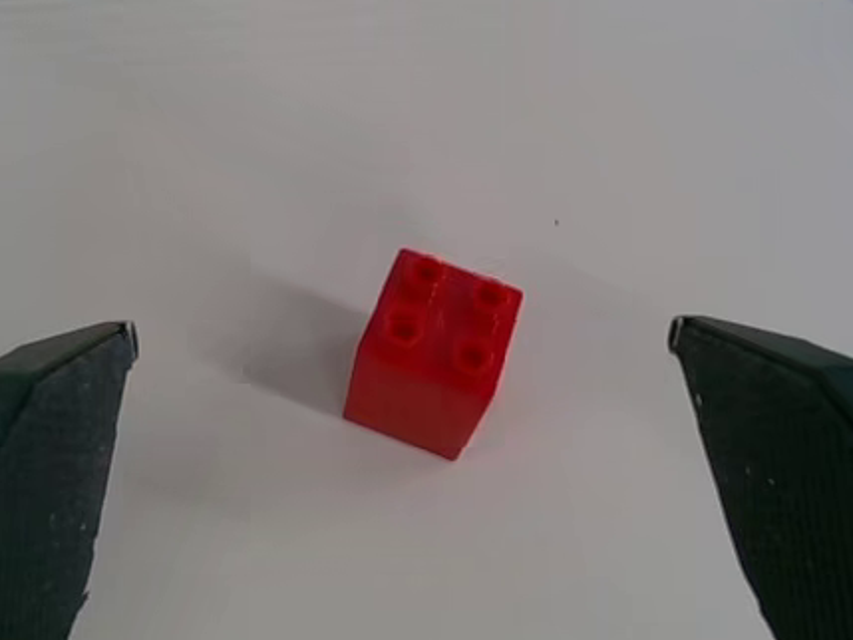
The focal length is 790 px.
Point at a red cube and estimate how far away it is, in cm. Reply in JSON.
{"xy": [442, 326], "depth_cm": 16.8}
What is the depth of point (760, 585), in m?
0.08
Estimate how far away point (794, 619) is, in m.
0.08
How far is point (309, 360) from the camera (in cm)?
19.7
